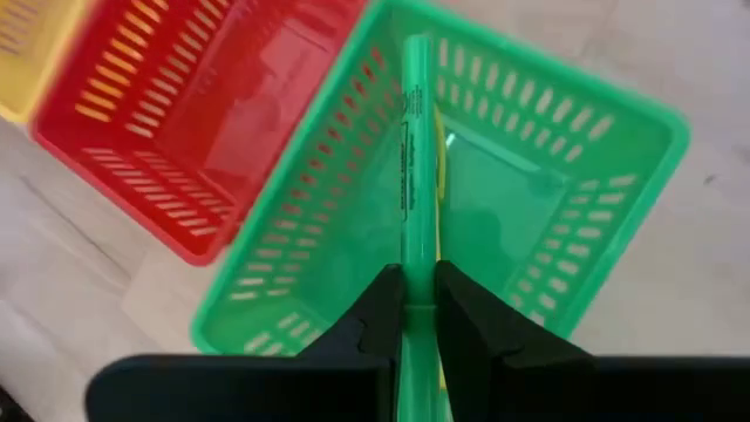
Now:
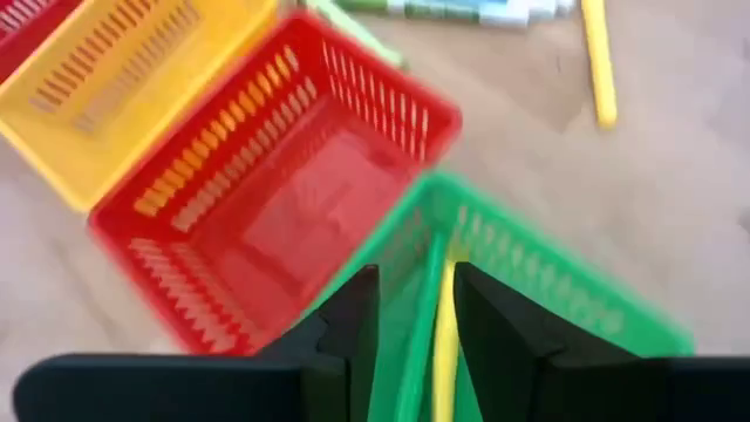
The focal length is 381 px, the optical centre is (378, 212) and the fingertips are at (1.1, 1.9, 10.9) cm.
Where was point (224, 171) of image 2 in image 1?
[170, 64]
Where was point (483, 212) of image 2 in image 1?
[450, 33]
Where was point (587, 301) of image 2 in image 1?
[572, 107]
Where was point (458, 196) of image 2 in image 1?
[423, 15]
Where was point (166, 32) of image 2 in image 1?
out of view
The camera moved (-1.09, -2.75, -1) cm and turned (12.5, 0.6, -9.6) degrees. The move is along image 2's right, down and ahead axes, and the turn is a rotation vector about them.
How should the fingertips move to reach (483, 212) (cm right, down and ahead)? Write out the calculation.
In image 1: (450, 33)
Lens distortion: small
Corrected for the turn = (450, 33) rotated by (-12.5, -0.6, 9.6) degrees = (461, 139)
Disparity in y = 139 − 212 = -73 px
Pixels from centre = 139 − 212 = -73 px
Depth = (focal length × move down − pixels from centre × move ahead) ÷ disparity = (381 × (-2.75) − (-73) × (-1)) ÷ (-73) = (-1047.75 − 73) ÷ (-73) = -1120.75 ÷ (-73) = 15.4 cm
Right of the camera = (x − centre x) × depth ÷ focal length = (483 − 378) × 15.4 ÷ 381 = 4.2 cm
Down from the camera = (y − centre y) × depth ÷ focal length = (212 − 212) × 15.4 ÷ 381 = 0.0 cm
From the fingertips = (right, down, depth) − fingertips = (4.2, 0.0, 15.4) − (1.1, 1.9, 10.9) = (3.1, -1.9, 4.5) cm
If I closed now, would that point be between the fingertips? no
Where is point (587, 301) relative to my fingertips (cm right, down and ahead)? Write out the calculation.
In image 1: (572, 107)
Lens distortion: small
Corrected for the turn = (572, 107) rotated by (-12.5, -0.6, 9.6) degrees = (570, 225)
Disparity in y = 225 − 301 = -76 px
Pixels from centre = 225 − 212 = 13 px
Depth = (focal length × move down − pixels from centre × move ahead) ÷ disparity = (381 × (-2.75) − 13 × (-1)) ÷ (-76) = (-1047.75 − (-13)) ÷ (-76) = -1034.75 ÷ (-76) = 13.6 cm
Right of the camera = (x − centre x) × depth ÷ focal length = (587 − 378) × 13.6 ÷ 381 = 7.5 cm
Down from the camera = (y − centre y) × depth ÷ focal length = (301 − 212) × 13.6 ÷ 381 = 3.2 cm
From the fingertips = (right, down, depth) − fingertips = (7.5, 3.2, 13.6) − (1.1, 1.9, 10.9) = (6.4, 1.3, 2.7) cm
If I closed now, would that point be between the fingertips? no
